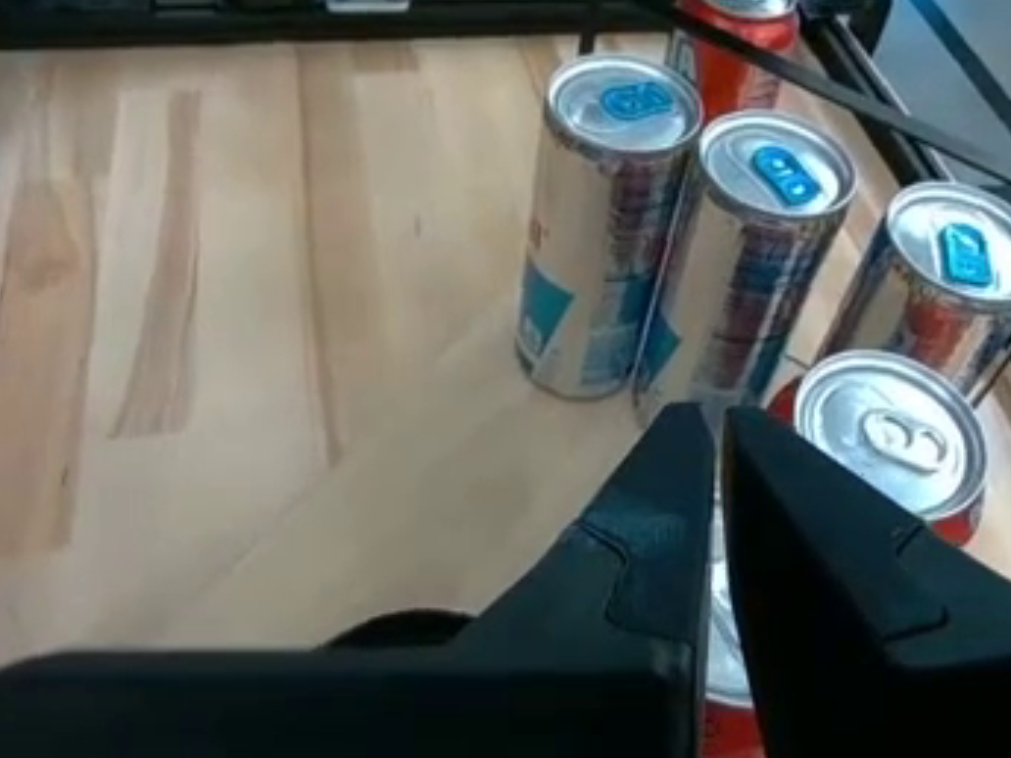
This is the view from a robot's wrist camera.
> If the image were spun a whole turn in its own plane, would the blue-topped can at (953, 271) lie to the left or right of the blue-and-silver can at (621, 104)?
right
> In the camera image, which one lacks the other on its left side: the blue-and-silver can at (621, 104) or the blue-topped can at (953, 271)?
the blue-and-silver can
